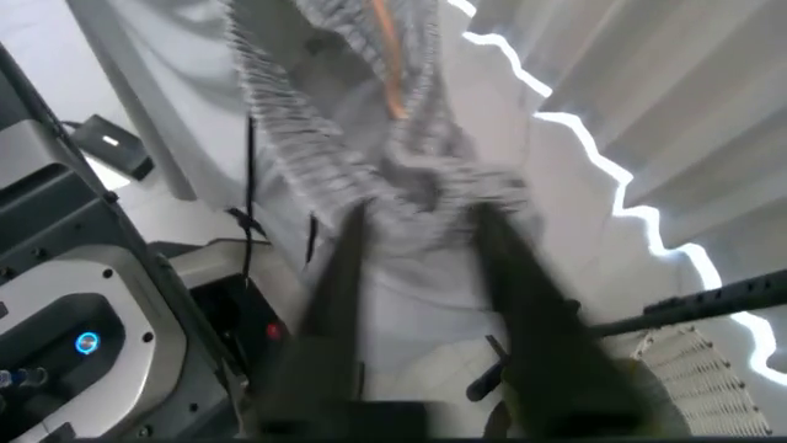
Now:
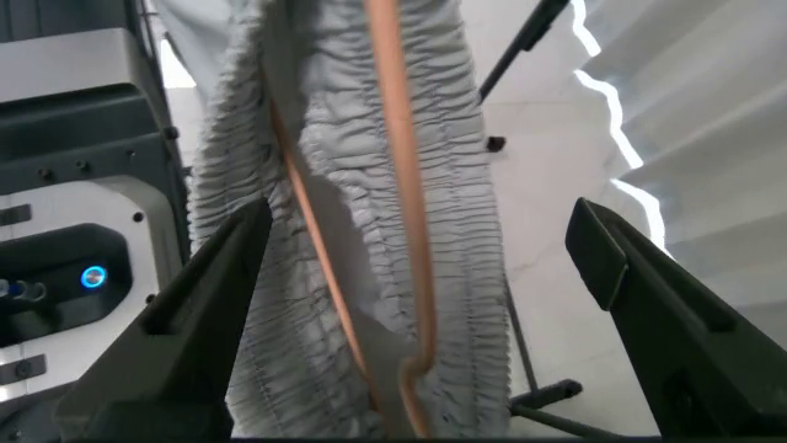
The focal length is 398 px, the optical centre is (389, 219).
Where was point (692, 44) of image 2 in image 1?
out of view
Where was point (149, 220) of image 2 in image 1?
[119, 273]
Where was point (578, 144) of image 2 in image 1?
[490, 93]
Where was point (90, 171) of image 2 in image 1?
[46, 255]
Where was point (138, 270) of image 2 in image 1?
[125, 318]
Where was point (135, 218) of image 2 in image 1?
[105, 275]
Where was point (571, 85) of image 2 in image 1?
[464, 45]
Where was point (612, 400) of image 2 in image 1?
[609, 302]
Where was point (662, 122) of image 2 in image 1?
[552, 47]
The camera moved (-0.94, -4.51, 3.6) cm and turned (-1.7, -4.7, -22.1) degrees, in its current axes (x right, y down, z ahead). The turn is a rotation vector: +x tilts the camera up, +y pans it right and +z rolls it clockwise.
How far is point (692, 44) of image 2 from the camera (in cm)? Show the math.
Same point in image 1: out of view, so can't triangulate
Depth: about 108.0 cm
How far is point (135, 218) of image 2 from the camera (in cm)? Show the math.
Same point in image 1: (105, 275)
Lens distortion: small
Corrected for the turn = (105, 275) rotated by (1.7, 4.7, 22.1) degrees = (153, 162)
Parallax in y = 162 - 218 = -56 px
Pixels from centre = 162 - 219 = -57 px
Depth = (focal length * move down - pixels from centre * move ahead) / parallax = (398 * (-4.51) - (-57) * 3.6) / (-56) = (-1794.98 - (-205.2)) / (-56) = -1589.78 / (-56) = 28.4 cm
